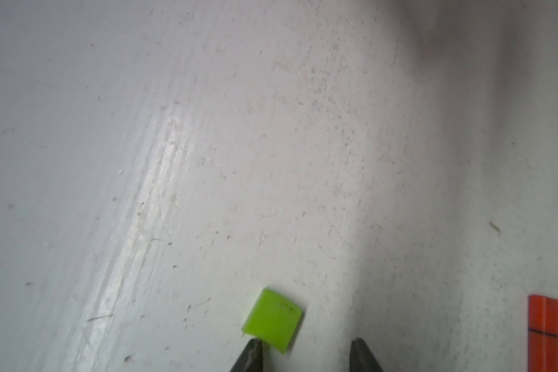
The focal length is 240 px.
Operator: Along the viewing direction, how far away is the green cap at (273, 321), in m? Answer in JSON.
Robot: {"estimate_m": 0.098}
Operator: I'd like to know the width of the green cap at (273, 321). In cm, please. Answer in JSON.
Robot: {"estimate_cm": 2.0}
